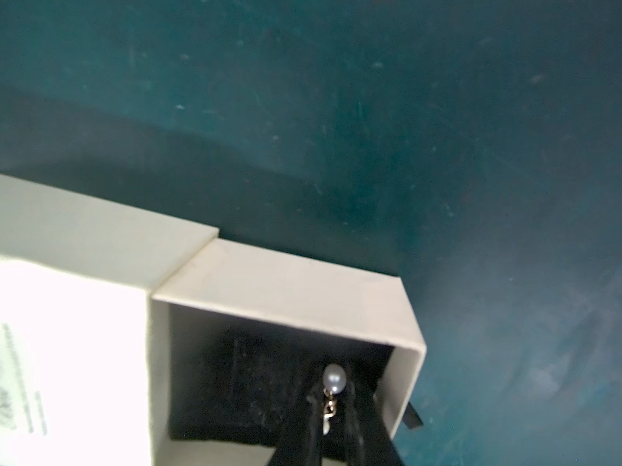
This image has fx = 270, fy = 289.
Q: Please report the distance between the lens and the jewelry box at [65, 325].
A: 0.068 m or so.
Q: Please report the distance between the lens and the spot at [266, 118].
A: 0.084 m or so.
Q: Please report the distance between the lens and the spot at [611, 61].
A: 0.068 m or so.
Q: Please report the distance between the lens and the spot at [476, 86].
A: 0.074 m or so.
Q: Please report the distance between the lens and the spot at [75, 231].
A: 0.077 m or so.
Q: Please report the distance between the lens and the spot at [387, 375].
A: 0.087 m or so.
